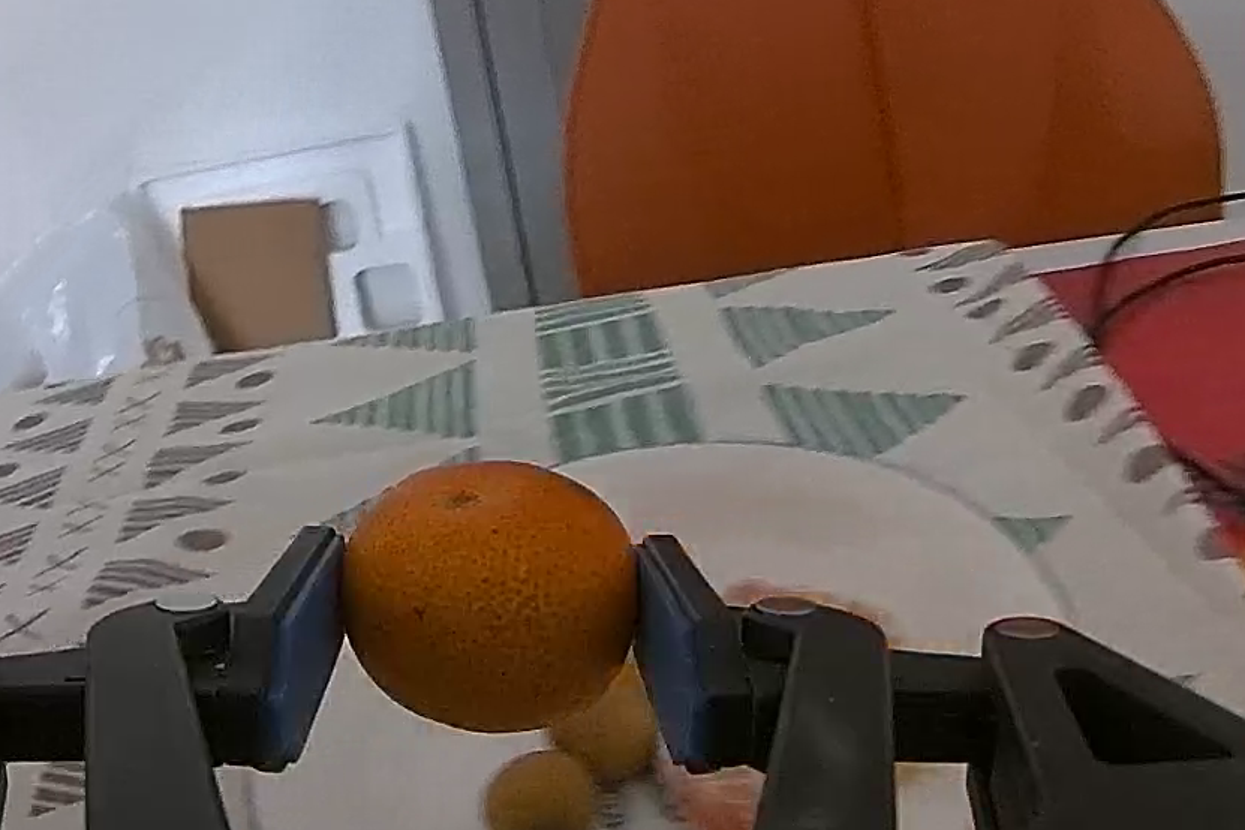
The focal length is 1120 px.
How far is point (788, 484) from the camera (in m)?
0.323
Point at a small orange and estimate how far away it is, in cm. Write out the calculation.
Location: (492, 579)
Edges: (489, 462), (489, 731)
Apparent size = 731 - 462 = 269 px
Physical size ≈ 3.2 cm
Distance from the camera = focal length · physical size / apparent size = 1120 · 3.2 / 269 = 13.3 cm
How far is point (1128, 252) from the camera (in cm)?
49.5
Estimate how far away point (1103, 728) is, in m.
0.075
